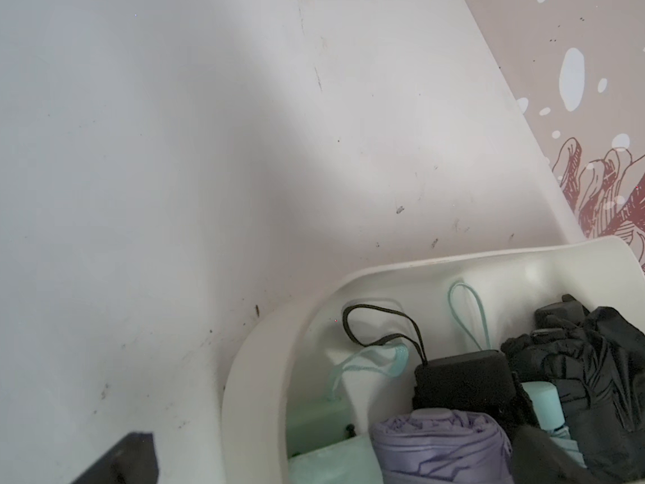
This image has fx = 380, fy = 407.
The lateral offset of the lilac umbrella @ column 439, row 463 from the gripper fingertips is 5.0 centimetres right.
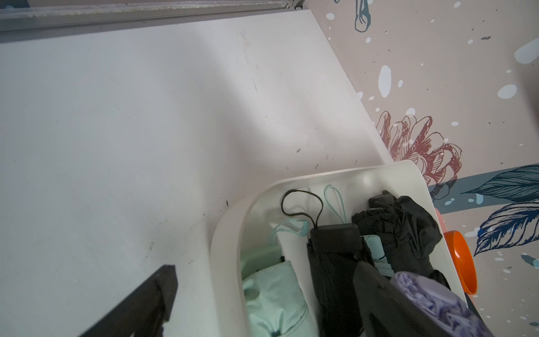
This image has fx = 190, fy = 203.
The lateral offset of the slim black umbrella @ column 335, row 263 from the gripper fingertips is 7.7 centimetres right.
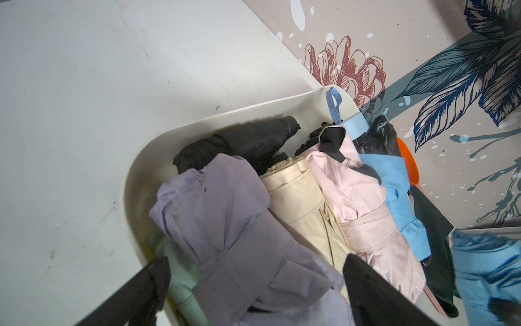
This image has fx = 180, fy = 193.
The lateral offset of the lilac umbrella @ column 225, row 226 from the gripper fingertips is 1.9 centimetres left.
